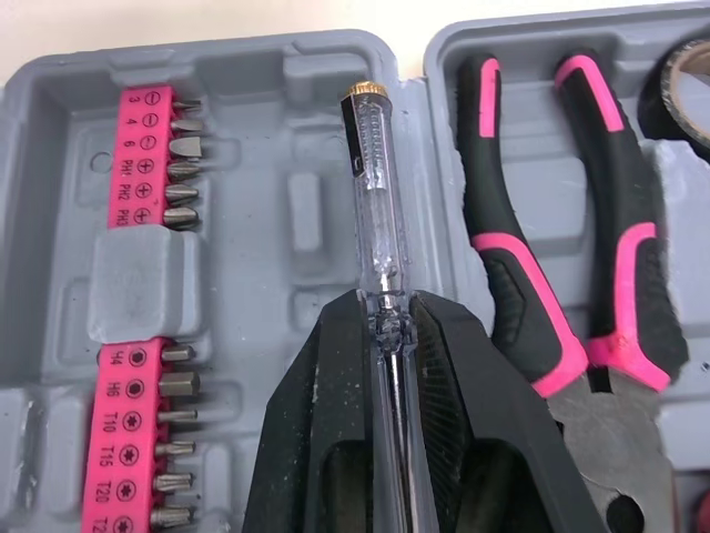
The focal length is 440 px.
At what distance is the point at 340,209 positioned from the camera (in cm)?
12.5

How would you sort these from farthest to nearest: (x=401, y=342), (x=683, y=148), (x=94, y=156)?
(x=94, y=156) > (x=683, y=148) > (x=401, y=342)

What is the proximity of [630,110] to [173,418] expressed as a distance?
16.1cm

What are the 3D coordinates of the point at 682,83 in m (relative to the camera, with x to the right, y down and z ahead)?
(0.102, -0.057, 0.132)

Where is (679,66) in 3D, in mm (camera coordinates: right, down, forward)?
(100, -62, 130)

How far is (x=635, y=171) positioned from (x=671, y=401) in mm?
62

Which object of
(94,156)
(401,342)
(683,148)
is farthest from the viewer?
(94,156)

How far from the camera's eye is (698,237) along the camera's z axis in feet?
0.389

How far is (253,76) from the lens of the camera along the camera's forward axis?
136 millimetres

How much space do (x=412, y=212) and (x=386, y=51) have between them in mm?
51

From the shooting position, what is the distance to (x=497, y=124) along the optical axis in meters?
0.124

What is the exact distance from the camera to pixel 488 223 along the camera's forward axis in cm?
11.8

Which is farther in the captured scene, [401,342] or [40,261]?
[40,261]

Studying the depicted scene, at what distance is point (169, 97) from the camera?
5.23 inches

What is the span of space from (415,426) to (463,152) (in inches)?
3.06

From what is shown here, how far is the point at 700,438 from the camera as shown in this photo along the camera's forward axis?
0.105 metres

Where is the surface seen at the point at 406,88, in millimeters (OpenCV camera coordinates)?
(15, -53, 127)

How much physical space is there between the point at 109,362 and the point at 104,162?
2.69 inches

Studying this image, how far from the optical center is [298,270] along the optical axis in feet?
0.397

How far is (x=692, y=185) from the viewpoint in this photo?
0.403ft

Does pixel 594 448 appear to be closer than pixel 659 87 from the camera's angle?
Yes

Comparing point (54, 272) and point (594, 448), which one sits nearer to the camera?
point (594, 448)

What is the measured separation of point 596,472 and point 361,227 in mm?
81
